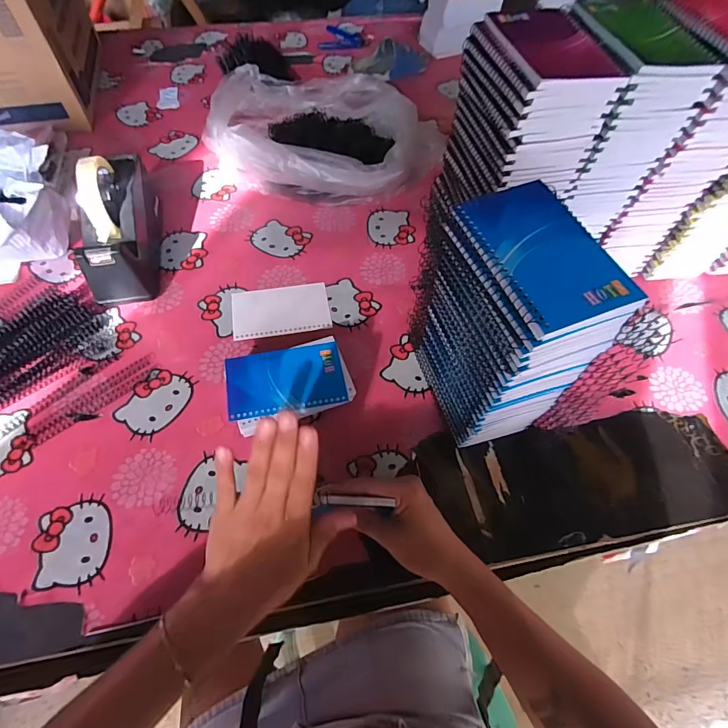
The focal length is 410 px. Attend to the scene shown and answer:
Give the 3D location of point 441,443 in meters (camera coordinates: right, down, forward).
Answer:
(0.089, 0.092, 0.479)

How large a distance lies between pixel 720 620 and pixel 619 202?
4.589ft

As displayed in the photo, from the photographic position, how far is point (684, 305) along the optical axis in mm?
601

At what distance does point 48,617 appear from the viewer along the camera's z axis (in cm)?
37.1

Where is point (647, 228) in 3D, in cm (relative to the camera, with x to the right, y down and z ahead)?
(36.6, -17.5, 54.8)

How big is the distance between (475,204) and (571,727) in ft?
1.36

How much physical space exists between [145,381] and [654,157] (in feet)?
2.04

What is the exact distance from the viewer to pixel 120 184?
0.55 meters

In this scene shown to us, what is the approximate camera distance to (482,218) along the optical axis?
0.32 metres

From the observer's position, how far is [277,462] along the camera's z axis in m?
0.33

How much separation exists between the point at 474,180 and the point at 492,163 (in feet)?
0.13

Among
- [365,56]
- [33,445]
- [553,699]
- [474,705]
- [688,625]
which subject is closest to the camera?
[553,699]

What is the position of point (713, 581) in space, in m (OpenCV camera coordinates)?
(1.056, 0.659, 1.282)

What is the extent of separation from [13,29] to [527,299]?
0.88 meters

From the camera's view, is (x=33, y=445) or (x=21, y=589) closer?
(x=21, y=589)

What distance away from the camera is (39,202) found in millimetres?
543

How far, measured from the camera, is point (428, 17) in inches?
37.15

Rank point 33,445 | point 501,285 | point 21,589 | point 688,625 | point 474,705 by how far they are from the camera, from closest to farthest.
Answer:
point 501,285, point 21,589, point 33,445, point 474,705, point 688,625

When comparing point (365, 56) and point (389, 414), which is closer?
point (389, 414)

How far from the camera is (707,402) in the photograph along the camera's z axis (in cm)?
52.6

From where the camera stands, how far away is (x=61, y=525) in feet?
1.36

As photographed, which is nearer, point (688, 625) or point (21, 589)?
point (21, 589)

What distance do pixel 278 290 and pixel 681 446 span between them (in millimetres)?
536
